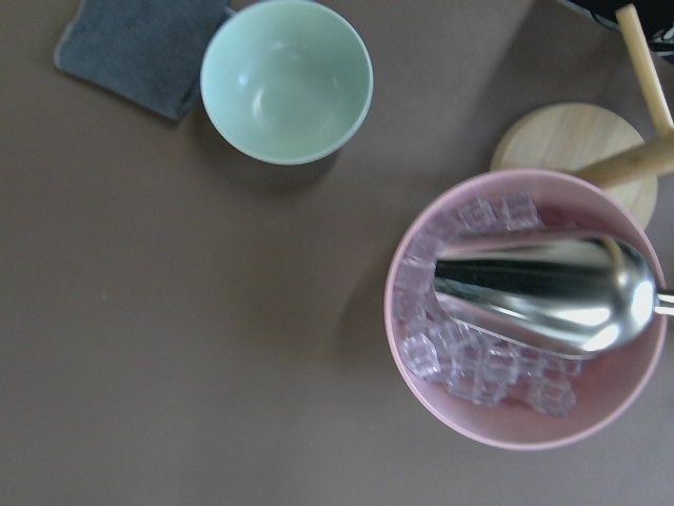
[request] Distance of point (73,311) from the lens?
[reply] ~42.3 centimeters
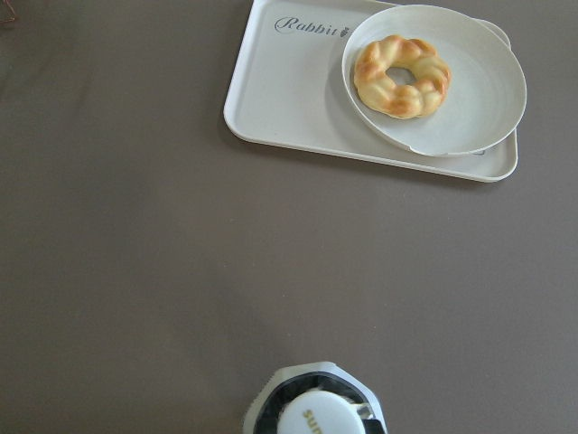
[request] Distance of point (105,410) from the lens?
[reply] ~32.9 centimeters
